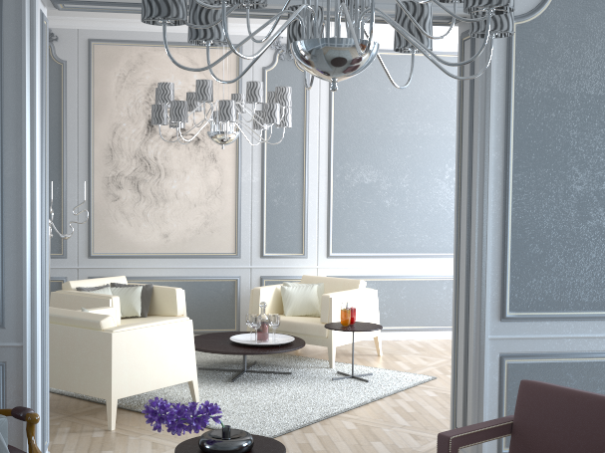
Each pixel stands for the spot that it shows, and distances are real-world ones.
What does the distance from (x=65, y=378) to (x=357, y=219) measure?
11.2 ft

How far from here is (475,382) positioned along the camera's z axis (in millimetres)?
4238

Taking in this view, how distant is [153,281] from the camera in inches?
298

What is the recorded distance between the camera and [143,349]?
5.11 metres

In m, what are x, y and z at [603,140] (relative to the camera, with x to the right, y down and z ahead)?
(1.45, -0.41, 4.27)

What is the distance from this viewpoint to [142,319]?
6831mm

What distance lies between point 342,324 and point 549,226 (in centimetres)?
231

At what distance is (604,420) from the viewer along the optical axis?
3.16 m

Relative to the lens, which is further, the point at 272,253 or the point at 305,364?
the point at 272,253

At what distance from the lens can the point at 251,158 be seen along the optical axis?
25.1 feet

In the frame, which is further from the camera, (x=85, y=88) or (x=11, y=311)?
(x=85, y=88)

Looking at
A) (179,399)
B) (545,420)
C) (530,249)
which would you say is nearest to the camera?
(545,420)

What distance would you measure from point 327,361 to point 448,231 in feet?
6.15

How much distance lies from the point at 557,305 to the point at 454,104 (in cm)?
393

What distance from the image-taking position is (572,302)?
4.29m

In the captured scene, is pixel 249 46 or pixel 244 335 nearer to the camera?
pixel 244 335

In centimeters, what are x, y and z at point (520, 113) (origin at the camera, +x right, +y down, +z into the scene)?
(103, -54, 420)

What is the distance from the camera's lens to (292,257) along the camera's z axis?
774cm

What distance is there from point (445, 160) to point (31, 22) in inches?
189

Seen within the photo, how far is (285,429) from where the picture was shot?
493cm

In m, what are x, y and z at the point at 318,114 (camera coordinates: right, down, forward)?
(0.14, -0.98, 7.73)

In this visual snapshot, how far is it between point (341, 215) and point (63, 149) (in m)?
2.44

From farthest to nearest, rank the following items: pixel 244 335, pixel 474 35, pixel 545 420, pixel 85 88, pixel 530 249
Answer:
pixel 85 88
pixel 244 335
pixel 530 249
pixel 545 420
pixel 474 35
